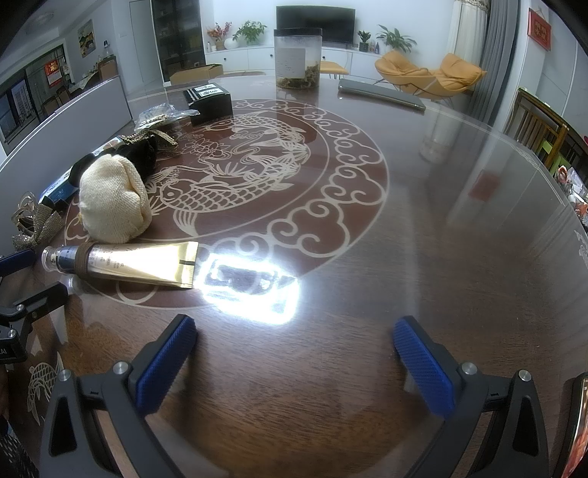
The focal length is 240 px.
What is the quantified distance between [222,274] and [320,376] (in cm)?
7.7

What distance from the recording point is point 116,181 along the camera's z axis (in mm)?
115

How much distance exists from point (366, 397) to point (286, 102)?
0.351 meters

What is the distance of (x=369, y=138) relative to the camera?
0.235 metres

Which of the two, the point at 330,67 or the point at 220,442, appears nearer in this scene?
the point at 220,442

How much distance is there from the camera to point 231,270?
132 mm

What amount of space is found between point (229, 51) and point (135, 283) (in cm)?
320.9

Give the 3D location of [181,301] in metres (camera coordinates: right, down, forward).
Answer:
(-0.064, 0.035, 0.119)

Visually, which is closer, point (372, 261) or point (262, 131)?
point (372, 261)

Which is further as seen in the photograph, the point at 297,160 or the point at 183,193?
the point at 297,160

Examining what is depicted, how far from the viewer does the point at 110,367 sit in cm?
8.9

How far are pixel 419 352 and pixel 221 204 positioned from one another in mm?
155

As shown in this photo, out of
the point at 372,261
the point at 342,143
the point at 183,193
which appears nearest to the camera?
the point at 372,261

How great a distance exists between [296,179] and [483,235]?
0.550 feet

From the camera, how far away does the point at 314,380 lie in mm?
95

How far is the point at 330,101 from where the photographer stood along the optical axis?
1.026ft

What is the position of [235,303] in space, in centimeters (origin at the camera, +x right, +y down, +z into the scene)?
(-3.1, 3.4, 12.0)

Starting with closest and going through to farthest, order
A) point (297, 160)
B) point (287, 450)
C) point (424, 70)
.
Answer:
1. point (287, 450)
2. point (297, 160)
3. point (424, 70)

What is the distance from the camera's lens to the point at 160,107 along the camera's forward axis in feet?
0.809

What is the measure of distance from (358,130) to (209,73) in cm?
279.4

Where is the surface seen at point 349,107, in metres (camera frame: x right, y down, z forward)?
(0.080, -0.191, 0.297)

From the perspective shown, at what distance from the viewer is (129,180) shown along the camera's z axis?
12.4cm

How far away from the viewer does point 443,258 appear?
13.8cm
